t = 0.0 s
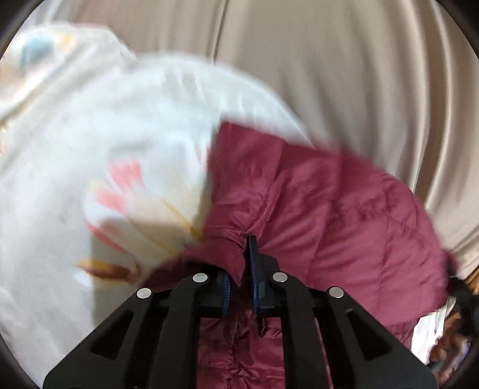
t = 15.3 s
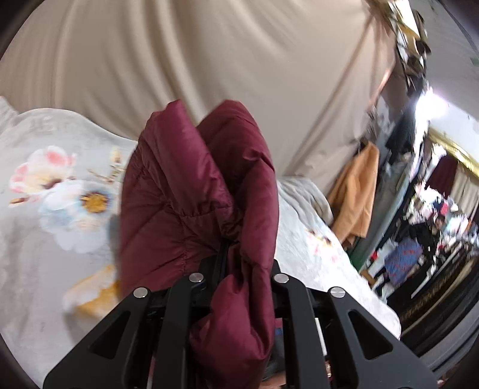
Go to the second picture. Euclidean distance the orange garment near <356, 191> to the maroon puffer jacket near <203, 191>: 0.902 metres
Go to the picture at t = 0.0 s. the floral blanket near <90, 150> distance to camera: 0.161 metres
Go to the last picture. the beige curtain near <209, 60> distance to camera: 0.396 metres
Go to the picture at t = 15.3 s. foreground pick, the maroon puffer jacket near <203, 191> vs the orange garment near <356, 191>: The maroon puffer jacket
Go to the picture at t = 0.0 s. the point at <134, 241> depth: 0.141 metres
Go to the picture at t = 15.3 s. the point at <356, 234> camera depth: 0.813 metres
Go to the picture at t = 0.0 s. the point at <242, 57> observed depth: 0.263 metres
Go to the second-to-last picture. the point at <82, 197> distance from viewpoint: 0.137 metres
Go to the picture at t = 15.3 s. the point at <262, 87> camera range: 0.507 metres
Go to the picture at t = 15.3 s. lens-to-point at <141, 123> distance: 0.479 metres
